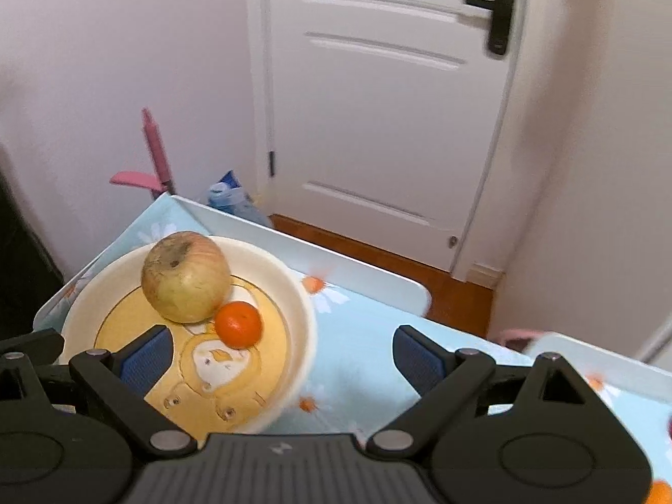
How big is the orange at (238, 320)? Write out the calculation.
Physical size ≈ 3.6 cm
Opposite edges: (238, 301), (238, 348)
Size in the image = 348 - 301 = 47 px
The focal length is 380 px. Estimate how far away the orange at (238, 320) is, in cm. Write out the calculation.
Distance from the camera = focal length × physical size / size in the image = 380 × 3.6 / 47 = 29.1 cm
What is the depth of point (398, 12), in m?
0.866
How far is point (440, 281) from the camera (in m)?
1.317
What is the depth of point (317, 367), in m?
0.281
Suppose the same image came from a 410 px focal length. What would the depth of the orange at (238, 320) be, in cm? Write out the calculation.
Distance from the camera = focal length × physical size / size in the image = 410 × 3.6 / 47 = 31.4 cm
